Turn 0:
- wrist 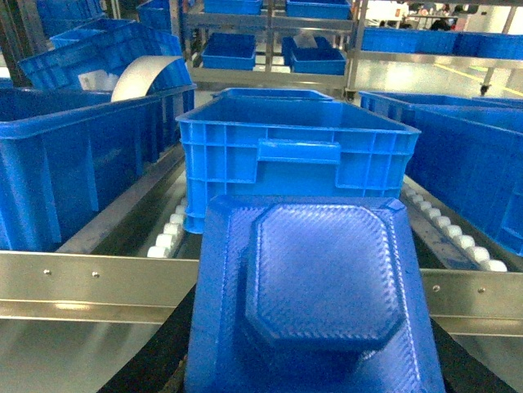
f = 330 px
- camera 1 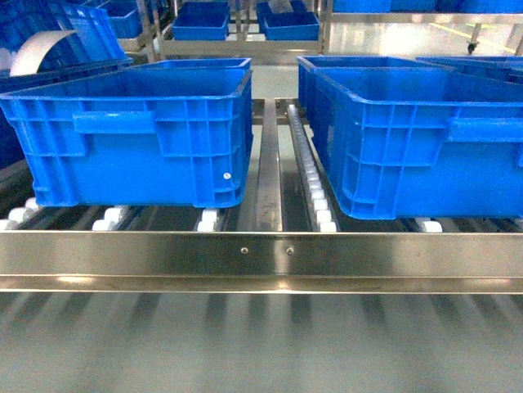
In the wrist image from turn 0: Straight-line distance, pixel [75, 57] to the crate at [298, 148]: 693 millimetres.
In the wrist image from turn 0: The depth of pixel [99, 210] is 514 millimetres.
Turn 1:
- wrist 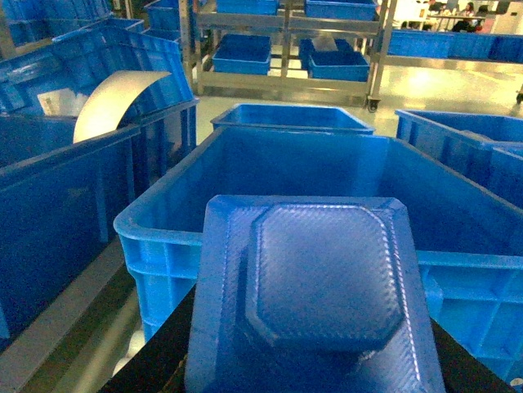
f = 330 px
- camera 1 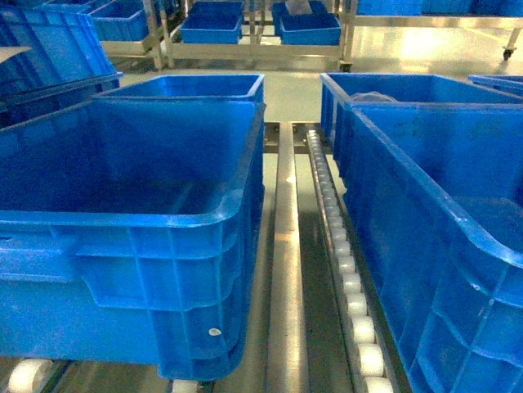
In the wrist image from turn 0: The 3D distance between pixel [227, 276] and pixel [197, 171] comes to 387 millimetres.
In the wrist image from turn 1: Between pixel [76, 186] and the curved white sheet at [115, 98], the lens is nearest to pixel [76, 186].
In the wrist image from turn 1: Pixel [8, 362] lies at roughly 288 millimetres from the camera.
